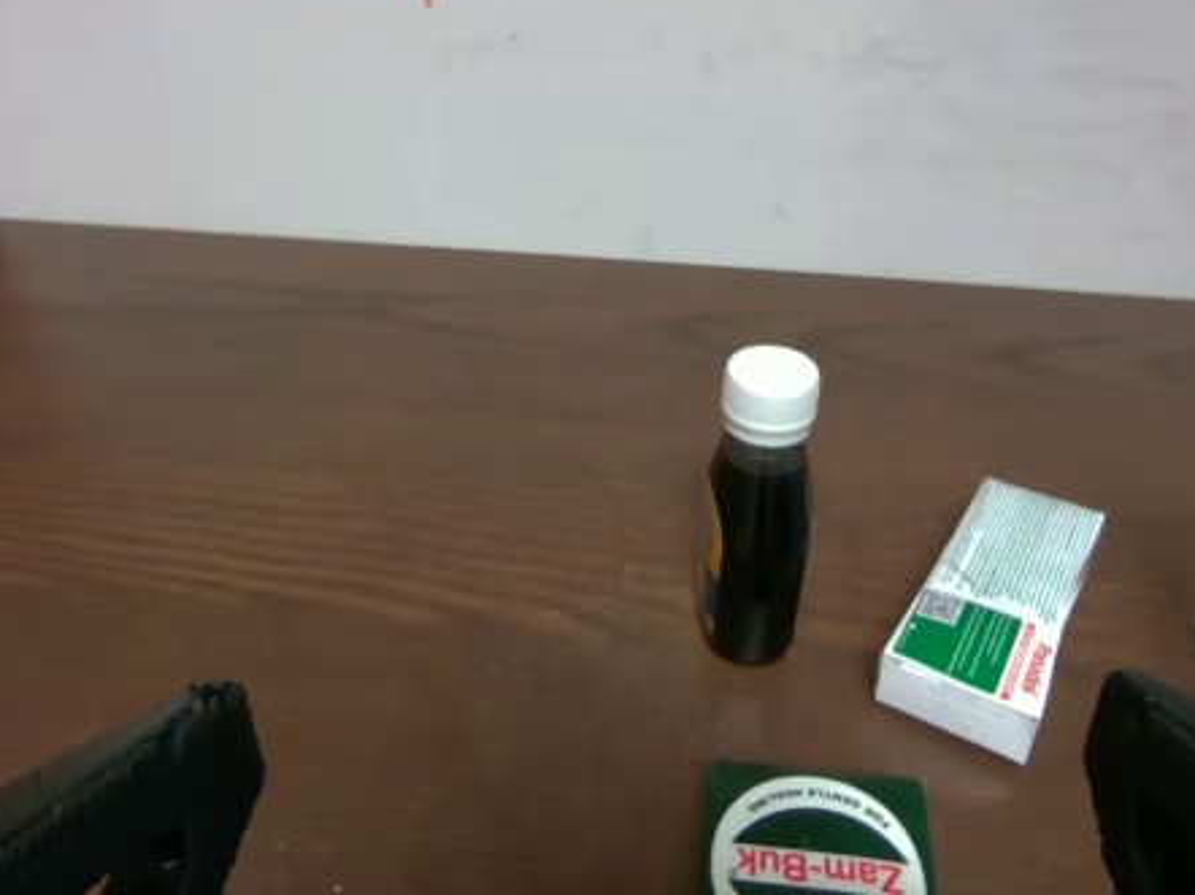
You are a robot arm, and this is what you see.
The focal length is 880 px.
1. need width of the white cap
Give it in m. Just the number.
0.028
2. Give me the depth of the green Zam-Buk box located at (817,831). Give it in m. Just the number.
0.235
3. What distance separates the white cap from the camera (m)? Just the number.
0.269
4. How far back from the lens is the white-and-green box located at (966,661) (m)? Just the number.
0.284
